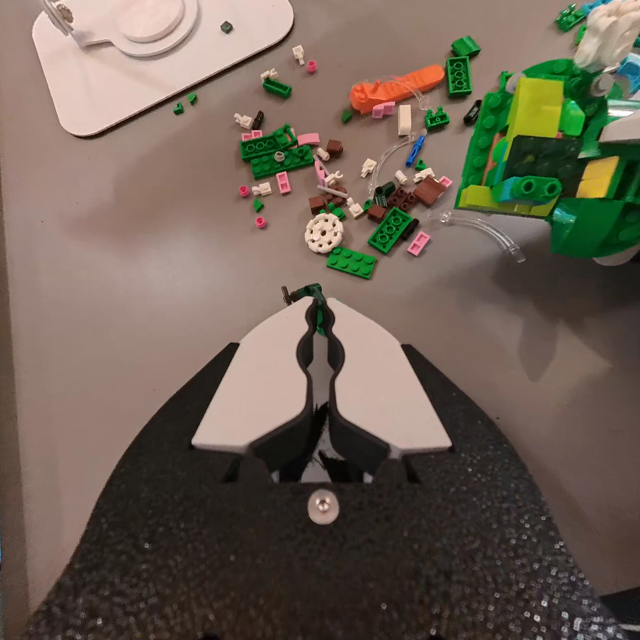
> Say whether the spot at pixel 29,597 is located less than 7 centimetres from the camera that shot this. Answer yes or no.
no
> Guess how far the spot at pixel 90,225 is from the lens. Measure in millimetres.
220
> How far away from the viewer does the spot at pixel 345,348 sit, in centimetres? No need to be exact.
9
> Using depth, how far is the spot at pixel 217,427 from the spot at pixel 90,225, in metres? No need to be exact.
0.25
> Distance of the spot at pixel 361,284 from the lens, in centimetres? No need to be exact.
19
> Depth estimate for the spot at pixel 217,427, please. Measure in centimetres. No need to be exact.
7
